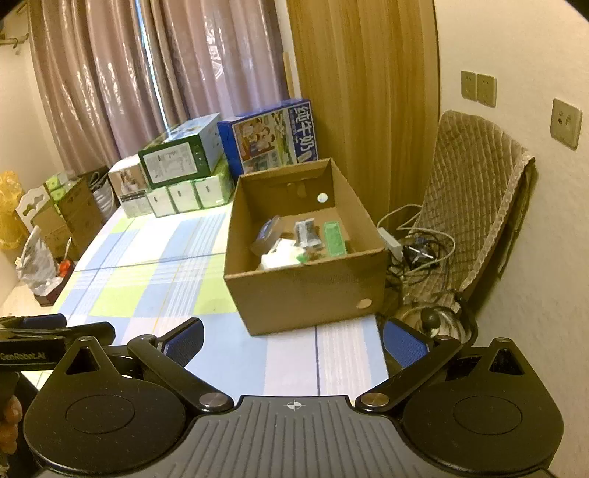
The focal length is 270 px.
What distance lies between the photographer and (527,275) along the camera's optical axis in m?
0.53

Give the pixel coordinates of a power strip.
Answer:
(391,241)

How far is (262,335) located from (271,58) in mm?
1549

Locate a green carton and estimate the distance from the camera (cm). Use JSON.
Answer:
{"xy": [334, 238], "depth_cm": 48.7}

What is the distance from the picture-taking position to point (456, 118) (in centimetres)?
66.5

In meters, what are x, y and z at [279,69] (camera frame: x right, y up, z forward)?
(-0.083, 1.087, 1.351)

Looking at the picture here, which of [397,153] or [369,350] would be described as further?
[397,153]

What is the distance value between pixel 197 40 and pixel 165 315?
158.7cm

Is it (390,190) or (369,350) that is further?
(390,190)

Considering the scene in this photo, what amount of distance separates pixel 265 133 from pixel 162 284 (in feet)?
1.58

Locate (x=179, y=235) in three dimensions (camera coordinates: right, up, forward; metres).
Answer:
(-0.302, 0.053, 0.692)

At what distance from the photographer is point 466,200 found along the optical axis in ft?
2.26

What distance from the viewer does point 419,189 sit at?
40.58 inches

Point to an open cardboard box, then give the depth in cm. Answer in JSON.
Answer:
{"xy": [305, 290], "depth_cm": 36.5}

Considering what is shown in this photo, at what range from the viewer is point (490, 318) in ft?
2.36

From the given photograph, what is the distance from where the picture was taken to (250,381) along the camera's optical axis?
1.182 feet

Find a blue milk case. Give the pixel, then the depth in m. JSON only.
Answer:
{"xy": [270, 138], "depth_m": 0.735}

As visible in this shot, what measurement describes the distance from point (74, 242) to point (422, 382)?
1.65 metres

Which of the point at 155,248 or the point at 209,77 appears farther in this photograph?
the point at 209,77

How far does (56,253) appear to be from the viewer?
113.2cm

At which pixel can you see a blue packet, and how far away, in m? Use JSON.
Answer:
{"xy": [268, 229], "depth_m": 0.548}

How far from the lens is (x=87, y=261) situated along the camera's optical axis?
0.68 metres

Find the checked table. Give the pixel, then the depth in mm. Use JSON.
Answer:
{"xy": [154, 257], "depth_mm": 636}
